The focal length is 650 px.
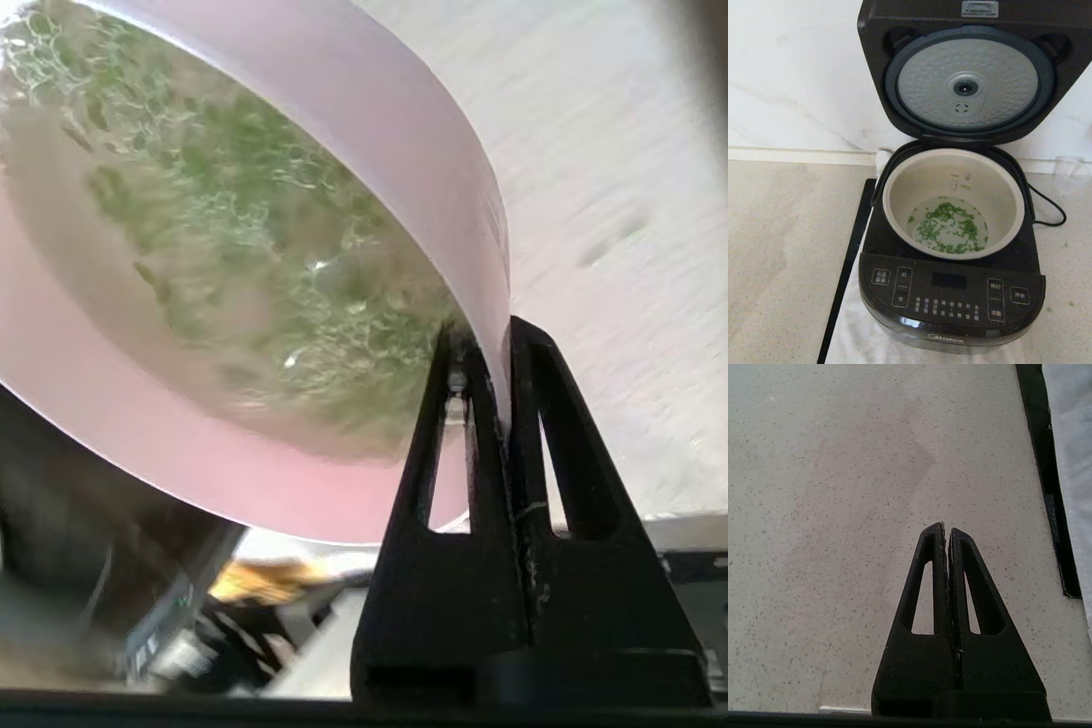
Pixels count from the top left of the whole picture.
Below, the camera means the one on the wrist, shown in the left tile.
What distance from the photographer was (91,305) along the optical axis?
18.8 centimetres

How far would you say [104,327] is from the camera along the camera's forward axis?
7.52 inches

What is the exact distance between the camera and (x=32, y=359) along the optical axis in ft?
0.595

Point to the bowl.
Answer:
(349, 133)

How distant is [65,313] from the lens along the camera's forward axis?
7.30 inches

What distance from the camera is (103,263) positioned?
182 mm

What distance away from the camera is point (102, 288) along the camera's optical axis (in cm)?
18.6

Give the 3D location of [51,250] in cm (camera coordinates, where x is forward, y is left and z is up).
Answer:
(17.7, 8.0, 2.9)

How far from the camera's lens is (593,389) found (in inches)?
14.01

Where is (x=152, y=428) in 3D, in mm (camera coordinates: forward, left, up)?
(196, 61, -19)

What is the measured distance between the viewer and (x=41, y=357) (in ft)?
0.599
